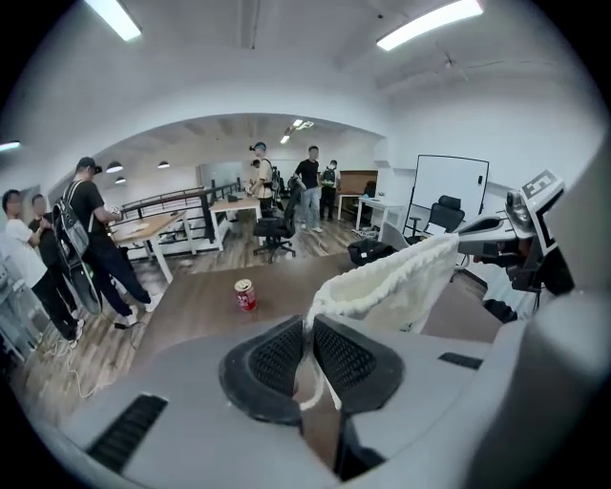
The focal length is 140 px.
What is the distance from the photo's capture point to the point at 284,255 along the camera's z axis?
2.172 meters

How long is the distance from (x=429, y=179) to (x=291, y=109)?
97.59 inches

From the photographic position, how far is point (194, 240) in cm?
234.6

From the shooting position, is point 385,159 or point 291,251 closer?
point 291,251

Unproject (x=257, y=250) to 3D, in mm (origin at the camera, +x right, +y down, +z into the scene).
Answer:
(-758, 111, 2137)

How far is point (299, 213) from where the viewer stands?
14.835ft

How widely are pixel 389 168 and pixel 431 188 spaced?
3.846 feet

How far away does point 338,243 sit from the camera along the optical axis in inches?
104.05

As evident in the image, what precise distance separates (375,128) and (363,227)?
7.075ft

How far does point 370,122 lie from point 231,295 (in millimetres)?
3399

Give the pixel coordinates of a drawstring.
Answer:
(312, 388)

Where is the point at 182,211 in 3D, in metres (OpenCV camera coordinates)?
(-1.909, -0.493, 1.792)

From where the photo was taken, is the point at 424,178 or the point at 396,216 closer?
the point at 424,178

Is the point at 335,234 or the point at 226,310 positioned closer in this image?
the point at 226,310

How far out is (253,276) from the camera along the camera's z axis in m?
0.552

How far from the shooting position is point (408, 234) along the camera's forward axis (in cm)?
260.1

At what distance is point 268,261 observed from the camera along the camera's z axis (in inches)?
77.54

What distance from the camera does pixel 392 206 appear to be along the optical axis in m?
2.379
